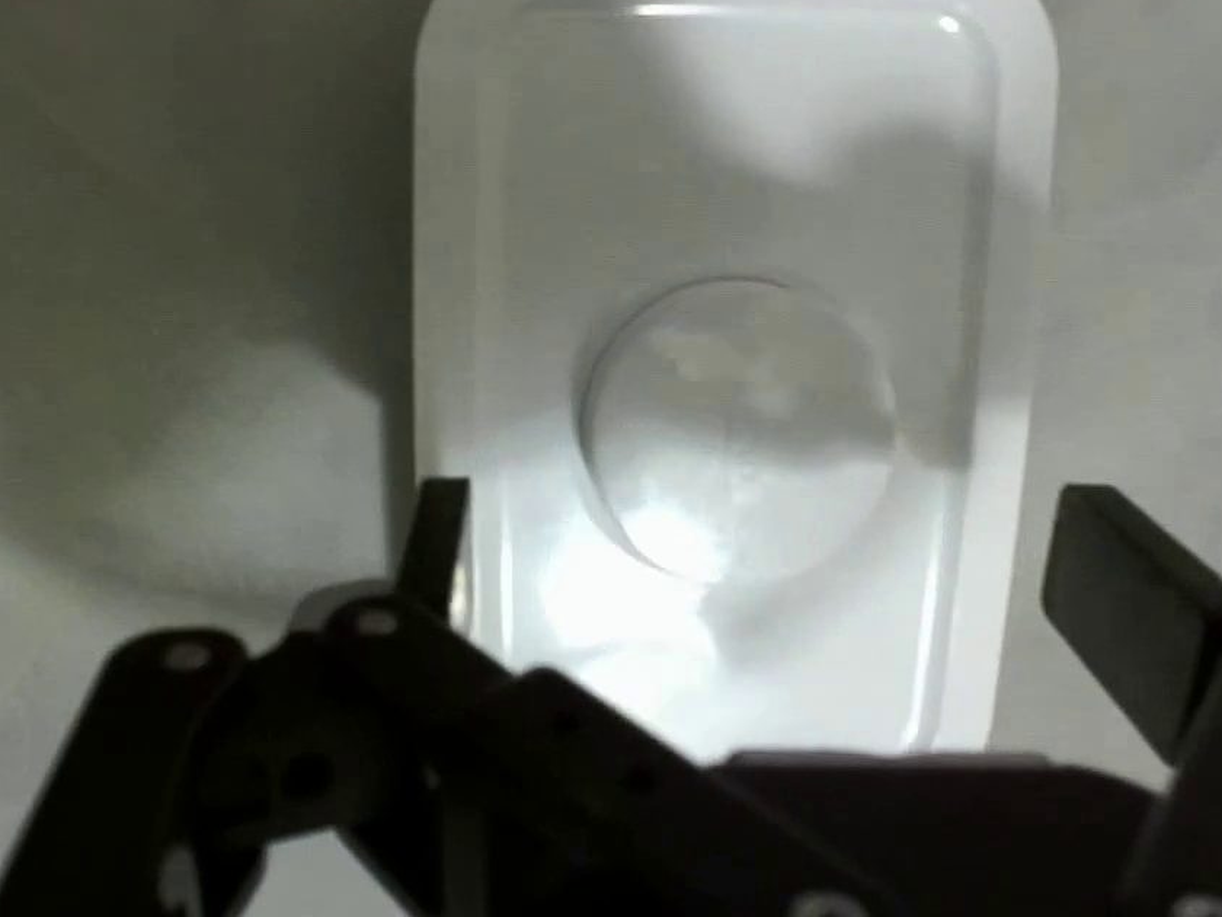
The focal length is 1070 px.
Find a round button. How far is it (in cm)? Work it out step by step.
Position in the image: (739, 395)
Edges: (581, 430), (892, 430)
Size in pixels = 892 - 581 = 311 px
Real size ≈ 6.3 cm
Distance from the camera = focal length * real size / size in pixels = 1070 * 6.3 / 311 = 21.7 cm
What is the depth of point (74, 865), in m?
0.08
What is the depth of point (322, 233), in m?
0.20
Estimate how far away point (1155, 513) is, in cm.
23.8
